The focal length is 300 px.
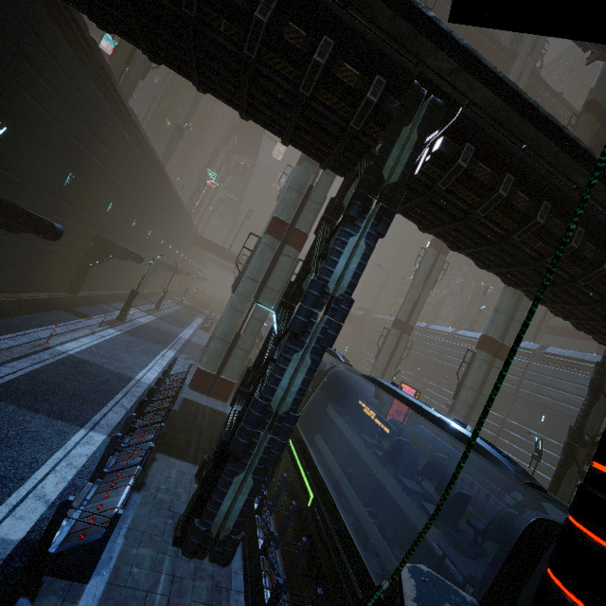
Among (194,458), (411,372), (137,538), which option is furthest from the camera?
(411,372)

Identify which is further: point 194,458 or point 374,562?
point 194,458

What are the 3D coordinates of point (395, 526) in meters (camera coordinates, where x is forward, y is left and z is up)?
(8.66, -2.64, -6.40)

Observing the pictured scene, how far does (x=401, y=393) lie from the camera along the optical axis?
343 inches

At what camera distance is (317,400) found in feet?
38.1

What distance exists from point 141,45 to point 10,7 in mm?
7440

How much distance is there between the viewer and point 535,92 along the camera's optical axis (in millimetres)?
35031

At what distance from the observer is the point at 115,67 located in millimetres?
23375

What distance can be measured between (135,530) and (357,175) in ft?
33.5

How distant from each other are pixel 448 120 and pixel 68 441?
43.7ft

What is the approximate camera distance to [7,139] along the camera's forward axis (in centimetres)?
1258

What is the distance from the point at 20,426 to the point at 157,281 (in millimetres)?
45523

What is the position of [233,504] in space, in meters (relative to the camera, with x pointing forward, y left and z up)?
(6.91, 1.59, -4.59)

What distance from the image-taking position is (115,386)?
12.4 m

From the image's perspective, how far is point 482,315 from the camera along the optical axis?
6431 cm

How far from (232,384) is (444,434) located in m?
13.9

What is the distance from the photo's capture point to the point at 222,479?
6738mm

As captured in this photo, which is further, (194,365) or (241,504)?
(194,365)

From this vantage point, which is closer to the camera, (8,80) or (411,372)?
(8,80)

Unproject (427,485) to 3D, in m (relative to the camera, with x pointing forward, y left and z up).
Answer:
(18.75, -7.71, -11.28)

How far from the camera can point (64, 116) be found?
14.7 metres

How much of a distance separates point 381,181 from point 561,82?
9114 cm

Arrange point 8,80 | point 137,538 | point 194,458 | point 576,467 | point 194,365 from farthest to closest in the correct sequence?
point 194,365 → point 576,467 → point 8,80 → point 194,458 → point 137,538
